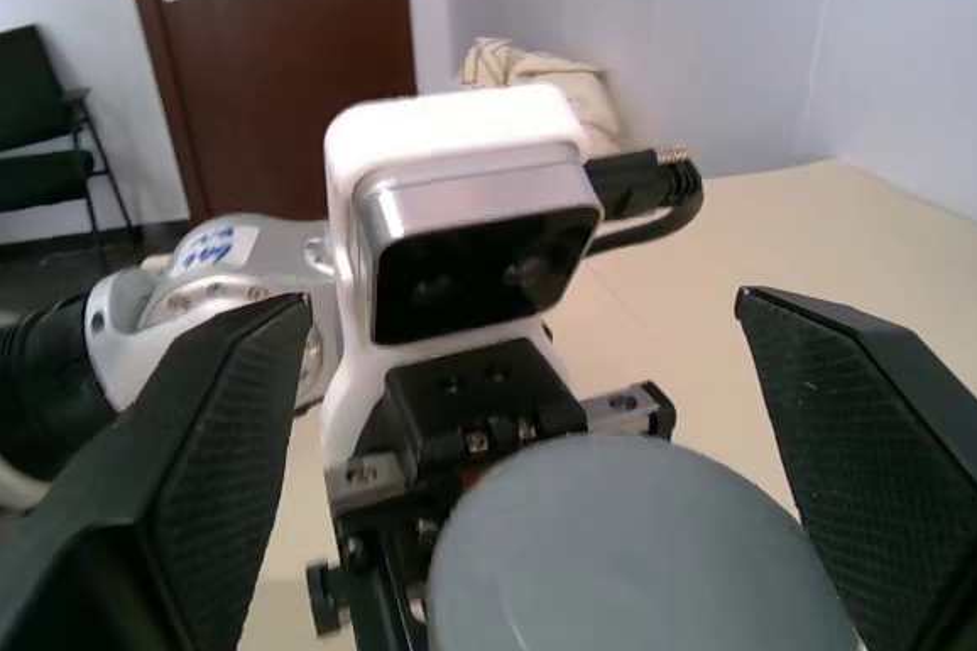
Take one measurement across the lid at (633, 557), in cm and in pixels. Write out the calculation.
Physical size ≈ 4.3 cm
Edges: (435, 557), (817, 557)
Size in pixels = 817 − 435 = 382 px
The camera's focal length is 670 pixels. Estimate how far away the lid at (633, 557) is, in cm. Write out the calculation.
Depth = focal length × physical size ÷ size in pixels = 670 × 4.3 ÷ 382 = 7.5 cm
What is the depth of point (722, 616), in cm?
7.2
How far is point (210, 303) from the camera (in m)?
0.201
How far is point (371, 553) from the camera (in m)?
0.124
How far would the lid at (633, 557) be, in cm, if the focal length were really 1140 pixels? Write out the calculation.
Depth = focal length × physical size ÷ size in pixels = 1140 × 4.3 ÷ 382 = 12.8 cm
